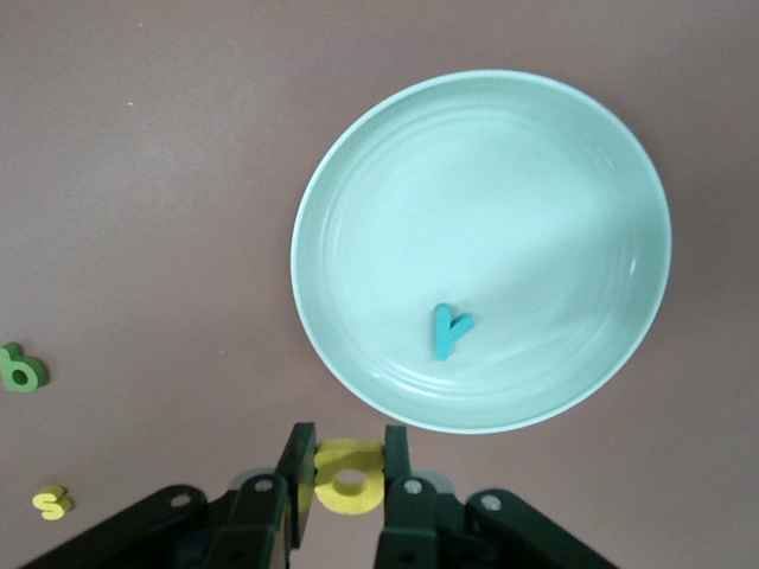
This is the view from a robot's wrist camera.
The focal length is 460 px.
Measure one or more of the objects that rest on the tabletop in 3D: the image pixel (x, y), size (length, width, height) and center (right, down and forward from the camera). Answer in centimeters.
1. light turquoise plate: [478, 251], [19.2, 19.2, 2.4], [5.3, -1.0, 25.4] cm

